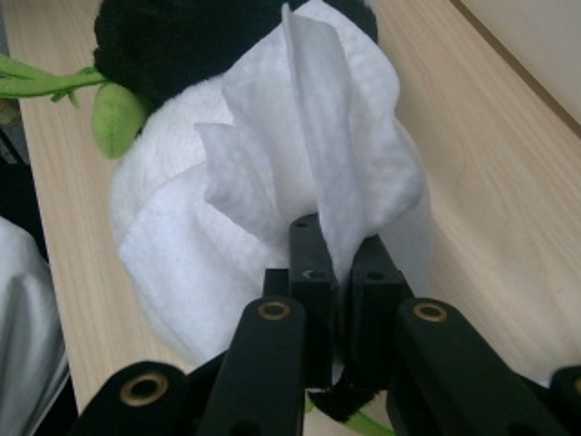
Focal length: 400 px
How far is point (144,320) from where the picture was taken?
around 21.8 centimeters

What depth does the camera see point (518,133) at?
around 23.6 centimeters

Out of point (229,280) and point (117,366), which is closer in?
point (229,280)

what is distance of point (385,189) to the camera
around 9.9 centimeters

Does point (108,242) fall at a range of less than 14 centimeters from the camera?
no

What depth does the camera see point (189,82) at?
around 15.3 centimeters

